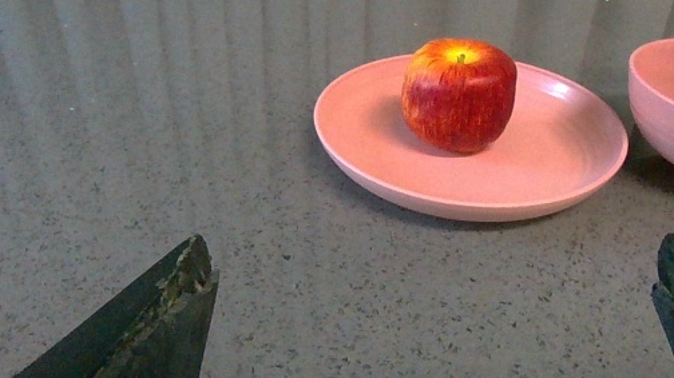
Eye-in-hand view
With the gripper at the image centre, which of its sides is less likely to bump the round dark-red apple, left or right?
left
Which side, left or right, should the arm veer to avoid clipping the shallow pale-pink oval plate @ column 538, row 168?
left
